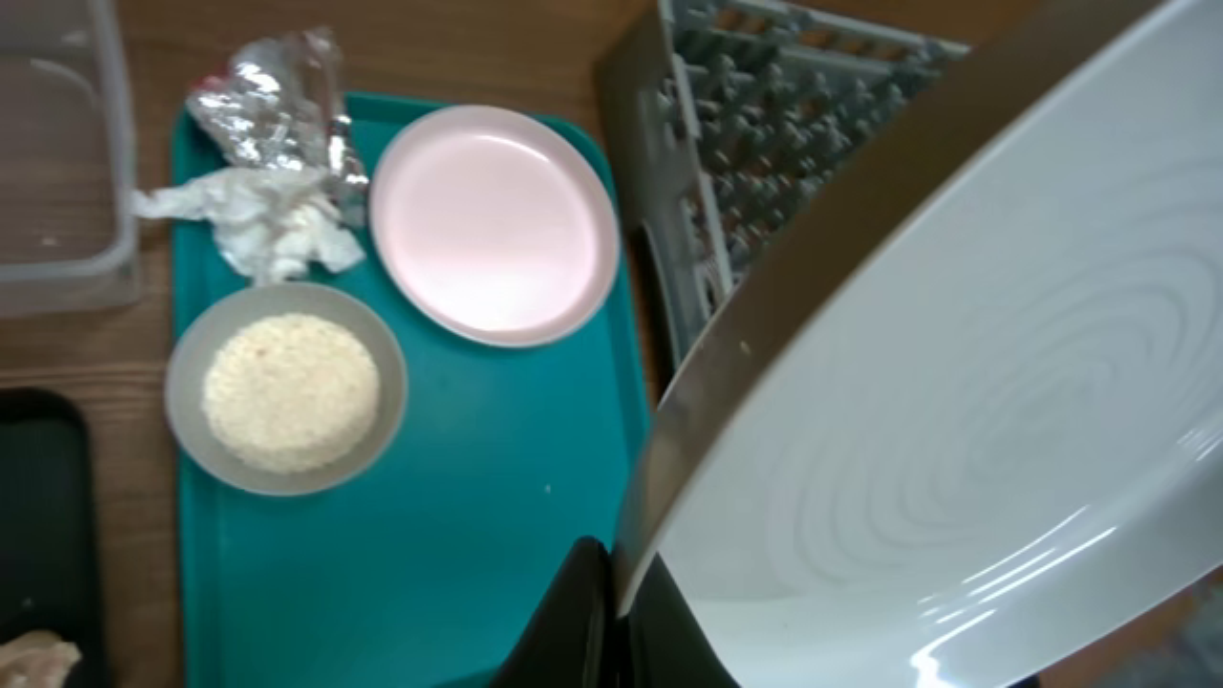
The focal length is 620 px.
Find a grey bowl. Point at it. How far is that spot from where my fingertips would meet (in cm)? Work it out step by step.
Where the fingertips would meet: at (607, 565), depth ≈ 9.5 cm
Grey bowl: at (299, 297), depth ≈ 36.9 cm
Ahead = object depth − fingertip depth = 36.9 − 9.5 = 27.4 cm
Right of the fingertips ≈ -18.6 cm
Down from the fingertips ≈ -6.3 cm
Straight-line distance = √(ahead² + right² + down²) = √(27.4² + (-18.6)² + (-6.3)²) = 33.7 cm
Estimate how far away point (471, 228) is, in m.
0.46
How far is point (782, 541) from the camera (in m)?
0.12
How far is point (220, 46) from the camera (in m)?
0.41
